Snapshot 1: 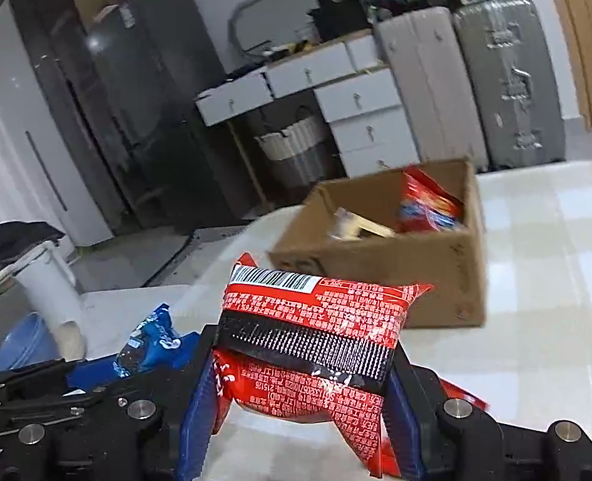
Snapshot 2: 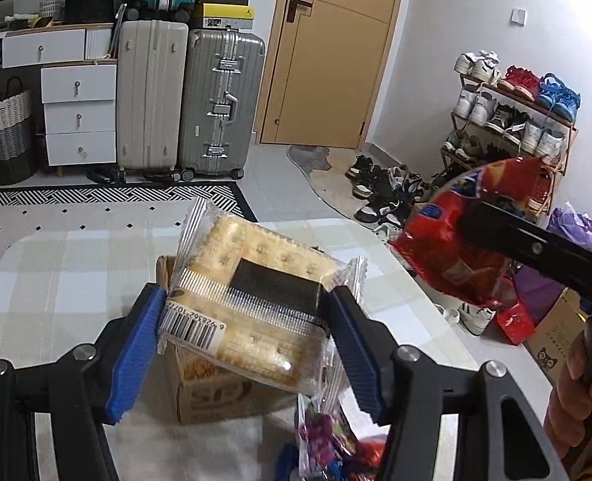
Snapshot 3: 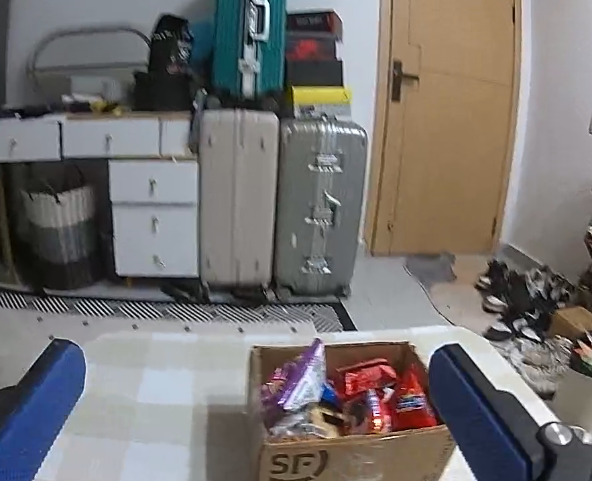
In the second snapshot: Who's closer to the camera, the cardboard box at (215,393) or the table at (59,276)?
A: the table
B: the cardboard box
B: the cardboard box
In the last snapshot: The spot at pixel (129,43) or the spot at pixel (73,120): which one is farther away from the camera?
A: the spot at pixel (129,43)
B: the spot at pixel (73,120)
A: the spot at pixel (129,43)
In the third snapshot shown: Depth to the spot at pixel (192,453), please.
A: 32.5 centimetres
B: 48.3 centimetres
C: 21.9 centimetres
B: 48.3 centimetres
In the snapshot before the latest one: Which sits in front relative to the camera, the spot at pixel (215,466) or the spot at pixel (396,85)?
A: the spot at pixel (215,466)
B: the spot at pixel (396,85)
A: the spot at pixel (215,466)
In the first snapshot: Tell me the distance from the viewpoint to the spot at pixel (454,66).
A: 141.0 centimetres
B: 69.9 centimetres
A: 141.0 centimetres
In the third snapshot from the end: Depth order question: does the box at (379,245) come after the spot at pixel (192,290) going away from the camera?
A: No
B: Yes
A: No
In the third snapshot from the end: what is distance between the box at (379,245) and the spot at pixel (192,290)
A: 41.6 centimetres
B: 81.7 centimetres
A: 41.6 centimetres
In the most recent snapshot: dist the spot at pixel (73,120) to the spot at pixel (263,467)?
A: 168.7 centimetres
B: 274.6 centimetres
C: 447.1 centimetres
A: 168.7 centimetres
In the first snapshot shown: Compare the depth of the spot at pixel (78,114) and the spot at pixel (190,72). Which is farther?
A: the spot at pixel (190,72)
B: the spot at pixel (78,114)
B: the spot at pixel (78,114)
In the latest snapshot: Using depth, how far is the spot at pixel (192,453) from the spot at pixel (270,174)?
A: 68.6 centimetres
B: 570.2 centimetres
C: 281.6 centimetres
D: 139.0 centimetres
D: 139.0 centimetres
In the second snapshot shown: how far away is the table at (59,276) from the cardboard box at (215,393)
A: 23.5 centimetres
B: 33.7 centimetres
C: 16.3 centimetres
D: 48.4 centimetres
B: 33.7 centimetres
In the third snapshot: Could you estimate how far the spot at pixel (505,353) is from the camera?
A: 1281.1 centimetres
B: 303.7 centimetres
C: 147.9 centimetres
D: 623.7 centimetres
C: 147.9 centimetres
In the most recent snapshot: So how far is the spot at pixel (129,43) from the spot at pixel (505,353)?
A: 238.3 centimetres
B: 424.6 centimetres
A: 238.3 centimetres
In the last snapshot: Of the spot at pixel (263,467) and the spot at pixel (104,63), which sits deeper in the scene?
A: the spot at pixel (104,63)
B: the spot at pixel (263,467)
A: the spot at pixel (104,63)
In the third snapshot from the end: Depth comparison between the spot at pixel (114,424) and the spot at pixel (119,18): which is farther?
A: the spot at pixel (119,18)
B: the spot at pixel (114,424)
A: the spot at pixel (119,18)
